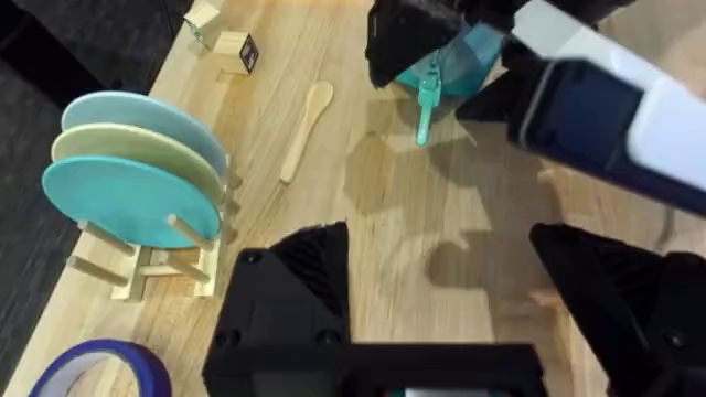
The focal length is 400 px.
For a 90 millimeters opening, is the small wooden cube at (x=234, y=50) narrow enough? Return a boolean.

True

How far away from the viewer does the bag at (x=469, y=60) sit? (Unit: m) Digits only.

0.327

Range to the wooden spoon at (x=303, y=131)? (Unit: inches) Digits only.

14.6

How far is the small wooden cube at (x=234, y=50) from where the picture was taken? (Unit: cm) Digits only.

39.2

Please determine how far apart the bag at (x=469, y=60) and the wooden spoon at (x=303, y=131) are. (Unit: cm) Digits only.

15.5

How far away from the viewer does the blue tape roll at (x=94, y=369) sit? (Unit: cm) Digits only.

30.7

